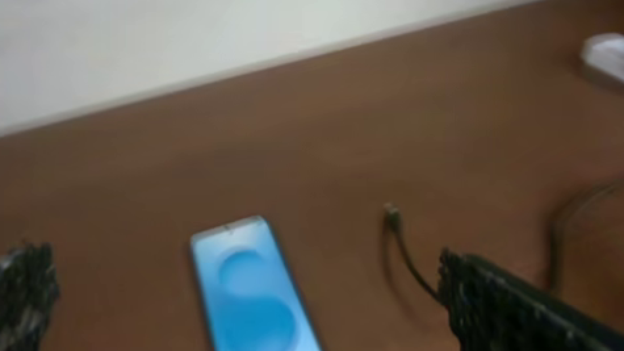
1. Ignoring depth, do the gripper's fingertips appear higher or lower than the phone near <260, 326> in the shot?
higher
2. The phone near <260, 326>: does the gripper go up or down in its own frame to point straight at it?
down
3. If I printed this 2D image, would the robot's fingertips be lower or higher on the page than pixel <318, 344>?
higher
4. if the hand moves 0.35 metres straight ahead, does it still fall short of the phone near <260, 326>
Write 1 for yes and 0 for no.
0
